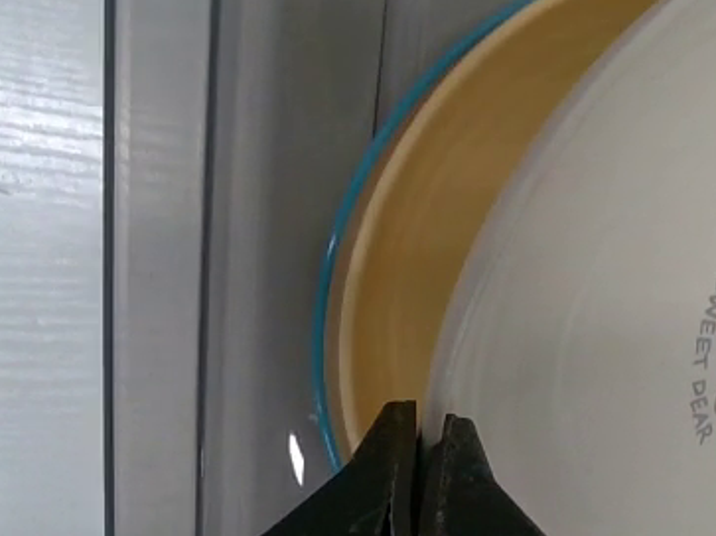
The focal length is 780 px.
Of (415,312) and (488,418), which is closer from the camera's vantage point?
(488,418)

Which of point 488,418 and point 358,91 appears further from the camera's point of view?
point 358,91

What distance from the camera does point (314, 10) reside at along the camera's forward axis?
0.21 m

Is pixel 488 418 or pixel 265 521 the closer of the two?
pixel 488 418

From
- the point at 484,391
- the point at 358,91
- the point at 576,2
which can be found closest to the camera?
the point at 484,391

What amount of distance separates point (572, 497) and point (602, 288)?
1.96 inches

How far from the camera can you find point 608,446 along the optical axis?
16.8 centimetres

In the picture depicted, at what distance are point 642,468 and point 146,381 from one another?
134 mm

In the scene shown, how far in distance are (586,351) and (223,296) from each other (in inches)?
4.13

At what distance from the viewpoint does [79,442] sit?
0.723ft

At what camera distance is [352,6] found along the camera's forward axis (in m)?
0.21

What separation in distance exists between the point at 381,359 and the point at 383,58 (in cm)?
8.1

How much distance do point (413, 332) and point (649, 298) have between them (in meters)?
0.07

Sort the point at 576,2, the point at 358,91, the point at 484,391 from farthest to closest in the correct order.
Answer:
1. the point at 358,91
2. the point at 576,2
3. the point at 484,391

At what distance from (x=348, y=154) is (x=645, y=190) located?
3.63 inches

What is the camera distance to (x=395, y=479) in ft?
0.34

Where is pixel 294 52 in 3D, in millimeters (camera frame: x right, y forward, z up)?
(-16, 211, 56)

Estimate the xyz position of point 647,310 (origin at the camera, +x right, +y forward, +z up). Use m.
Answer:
(0.062, 0.161, -0.009)

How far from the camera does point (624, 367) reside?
16.3cm

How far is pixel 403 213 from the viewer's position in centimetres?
20.2

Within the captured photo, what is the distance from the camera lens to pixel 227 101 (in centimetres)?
21.1

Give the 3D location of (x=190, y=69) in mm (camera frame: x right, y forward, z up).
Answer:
(-42, 208, 50)

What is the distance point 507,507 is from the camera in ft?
0.30
